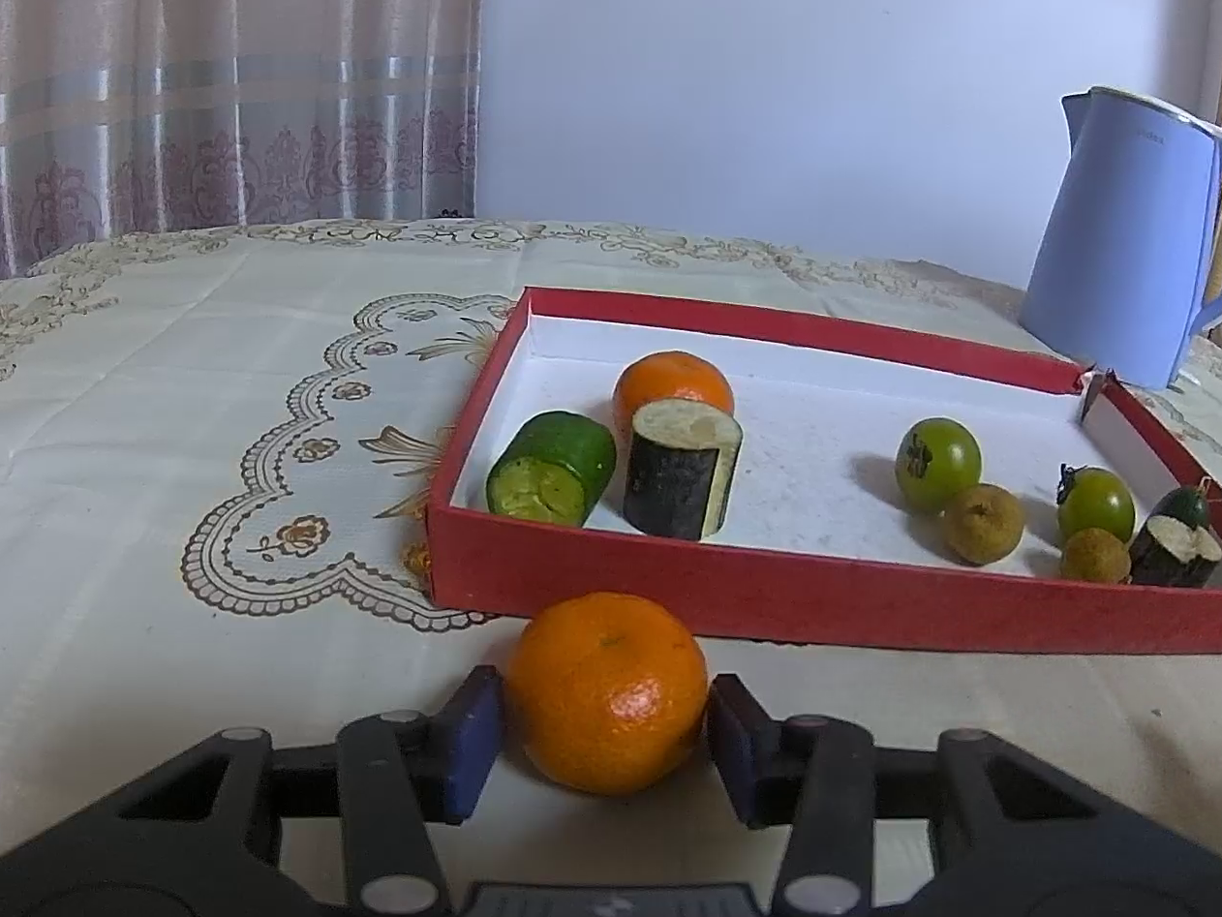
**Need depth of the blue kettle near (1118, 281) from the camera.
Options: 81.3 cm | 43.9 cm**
43.9 cm

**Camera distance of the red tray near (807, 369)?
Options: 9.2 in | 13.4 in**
13.4 in

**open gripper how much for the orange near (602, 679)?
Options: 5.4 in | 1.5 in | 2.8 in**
1.5 in

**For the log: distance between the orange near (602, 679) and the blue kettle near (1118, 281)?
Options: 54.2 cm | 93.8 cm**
54.2 cm

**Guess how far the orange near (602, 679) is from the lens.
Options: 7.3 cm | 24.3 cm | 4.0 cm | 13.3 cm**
13.3 cm

